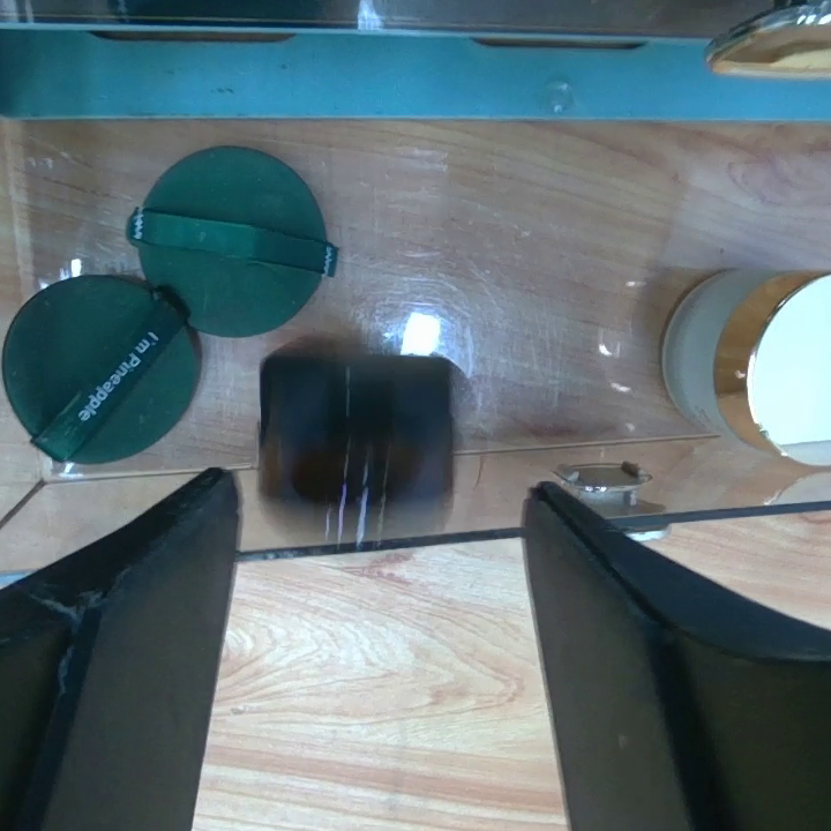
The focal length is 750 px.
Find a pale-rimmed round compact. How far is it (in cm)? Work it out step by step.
Location: (792, 344)
Edge pixels: (791, 458), (793, 272)
Span in pixels = √((793 − 791)² + (458 − 272)²) = 186 px
Actual span ≈ 5.5 cm
Distance = focal length × actual span ÷ span in pixels = 750 × 5.5 ÷ 186 = 22.2 cm
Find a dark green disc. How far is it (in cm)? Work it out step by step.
Location: (99, 359)
Edge pixels: (7, 393), (192, 340)
Span in pixels = √((192 − 7)² + (393 − 340)²) = 192 px
Actual span ≈ 5.4 cm
Distance = focal length × actual span ÷ span in pixels = 750 × 5.4 ÷ 192 = 21.1 cm
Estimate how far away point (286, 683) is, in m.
0.25
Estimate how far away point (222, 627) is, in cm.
13.6
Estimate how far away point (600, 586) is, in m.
0.10
